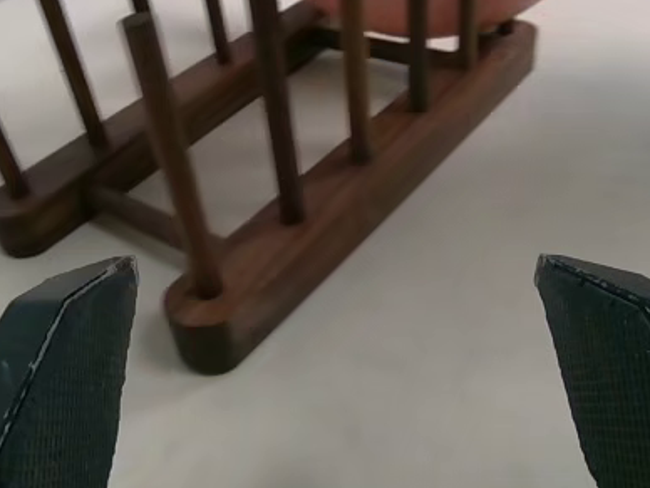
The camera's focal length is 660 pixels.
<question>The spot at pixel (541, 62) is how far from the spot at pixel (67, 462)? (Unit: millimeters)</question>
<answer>About 299 millimeters.</answer>
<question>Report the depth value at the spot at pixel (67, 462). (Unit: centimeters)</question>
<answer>About 7.2 centimeters.</answer>
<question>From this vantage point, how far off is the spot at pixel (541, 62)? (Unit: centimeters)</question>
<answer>About 31.7 centimeters.</answer>
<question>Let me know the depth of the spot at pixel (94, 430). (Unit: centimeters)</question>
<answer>About 8.2 centimeters.</answer>
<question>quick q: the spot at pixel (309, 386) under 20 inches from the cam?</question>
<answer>Yep.</answer>
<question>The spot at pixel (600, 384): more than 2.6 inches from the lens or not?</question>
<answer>Yep.</answer>
